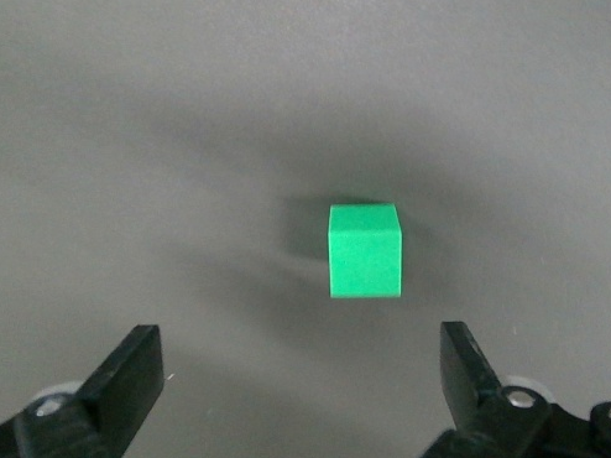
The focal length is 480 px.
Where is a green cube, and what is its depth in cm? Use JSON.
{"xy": [366, 245], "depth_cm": 22.8}
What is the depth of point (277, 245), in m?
0.266
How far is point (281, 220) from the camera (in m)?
0.261
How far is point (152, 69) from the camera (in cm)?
23.9
